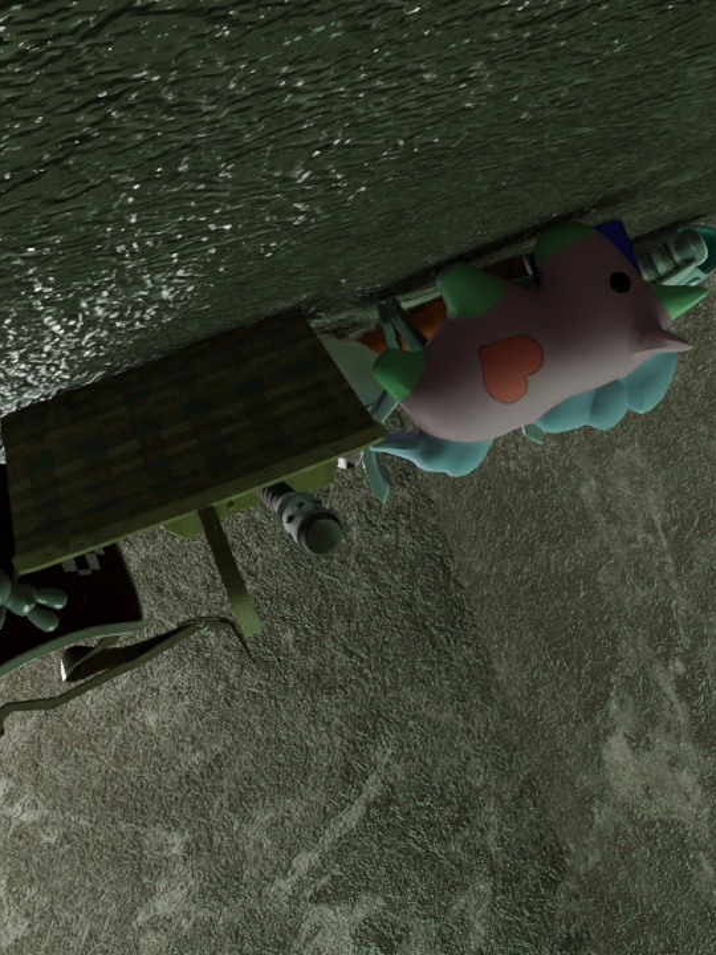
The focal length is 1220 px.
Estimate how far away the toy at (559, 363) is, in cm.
84.2
